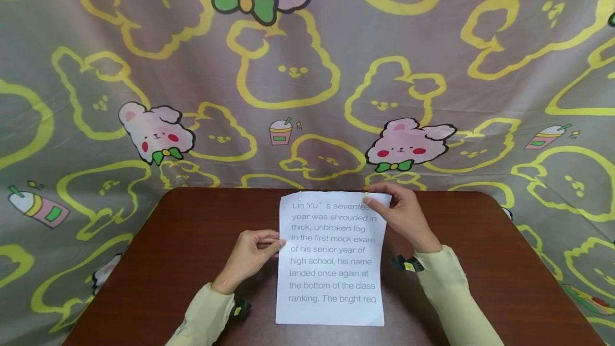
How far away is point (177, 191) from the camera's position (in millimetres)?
720

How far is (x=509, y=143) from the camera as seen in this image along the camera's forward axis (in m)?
0.54

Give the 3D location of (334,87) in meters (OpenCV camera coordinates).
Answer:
(0.053, -0.185, 0.443)

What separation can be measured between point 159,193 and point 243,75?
49.4cm

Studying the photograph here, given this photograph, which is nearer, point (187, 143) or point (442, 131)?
point (442, 131)

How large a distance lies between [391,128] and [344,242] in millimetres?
308

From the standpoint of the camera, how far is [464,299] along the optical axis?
352 mm

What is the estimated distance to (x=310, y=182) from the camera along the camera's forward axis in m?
0.69

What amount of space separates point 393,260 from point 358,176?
0.30m

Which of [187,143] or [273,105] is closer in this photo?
[273,105]

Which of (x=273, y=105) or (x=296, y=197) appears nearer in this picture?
(x=296, y=197)

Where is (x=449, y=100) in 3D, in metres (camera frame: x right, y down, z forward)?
(0.287, -0.164, 0.460)

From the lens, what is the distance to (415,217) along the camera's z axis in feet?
1.25

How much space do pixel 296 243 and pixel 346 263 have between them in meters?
0.11

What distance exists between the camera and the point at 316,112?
49.7cm

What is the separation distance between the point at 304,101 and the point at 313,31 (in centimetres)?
14.2

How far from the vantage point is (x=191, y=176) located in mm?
686

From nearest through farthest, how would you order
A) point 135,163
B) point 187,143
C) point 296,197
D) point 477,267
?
point 296,197 < point 477,267 < point 135,163 < point 187,143

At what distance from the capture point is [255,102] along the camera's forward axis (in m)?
0.47

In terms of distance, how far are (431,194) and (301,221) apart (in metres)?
0.48

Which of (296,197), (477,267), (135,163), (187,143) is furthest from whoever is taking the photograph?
(187,143)

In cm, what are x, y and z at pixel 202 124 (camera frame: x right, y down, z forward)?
(-25.1, -12.8, 54.1)

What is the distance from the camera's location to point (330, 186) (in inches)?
27.83
